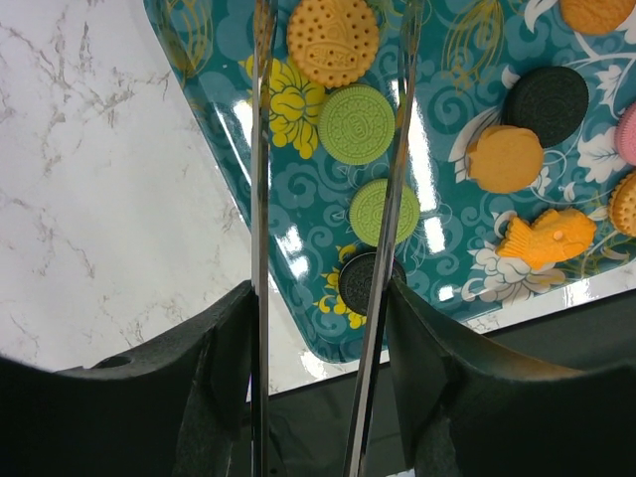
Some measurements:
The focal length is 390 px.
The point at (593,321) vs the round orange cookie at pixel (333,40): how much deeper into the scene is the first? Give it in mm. The distance from the camera to the point at (593,321) minus the distance to the round orange cookie at pixel (333,40) comes out to 96 millimeters.
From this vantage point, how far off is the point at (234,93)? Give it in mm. The estimated depth of the point at (234,93) from the camera is 221 millimeters.
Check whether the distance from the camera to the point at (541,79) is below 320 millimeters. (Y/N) Y
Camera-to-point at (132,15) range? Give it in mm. The distance between the lens and the point at (132,15) is 207 millimeters.
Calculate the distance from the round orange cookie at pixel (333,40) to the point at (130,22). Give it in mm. The real-world distance between the round orange cookie at pixel (333,40) and the point at (130,22) is approximately 110 millimeters.
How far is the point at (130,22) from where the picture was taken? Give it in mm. Seen from the camera, the point at (130,22) lies at a depth of 208 millimeters.
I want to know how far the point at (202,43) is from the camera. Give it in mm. The depth of the point at (202,43) is 211 millimeters.
